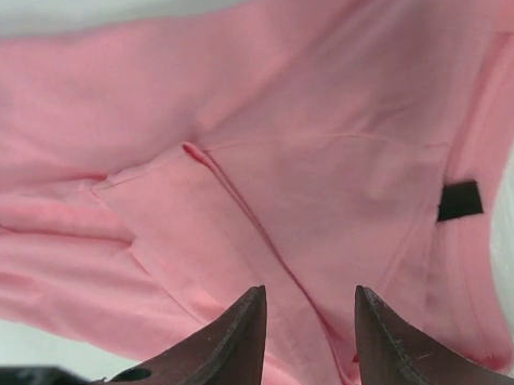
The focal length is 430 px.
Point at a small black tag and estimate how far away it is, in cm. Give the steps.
Position in the image: (461, 199)
Opposite edges: (439, 204), (480, 196)
Size in the image = sqrt((480 - 439)^2 + (204 - 196)^2) = 42 px
Actual size: about 1.8 cm
Distance = focal length * actual size / size in the image = 430 * 1.8 / 42 = 18.4 cm
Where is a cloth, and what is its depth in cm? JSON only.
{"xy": [160, 167], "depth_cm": 23.7}
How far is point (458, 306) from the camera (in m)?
0.213
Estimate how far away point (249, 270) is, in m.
0.248
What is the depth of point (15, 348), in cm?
38.6
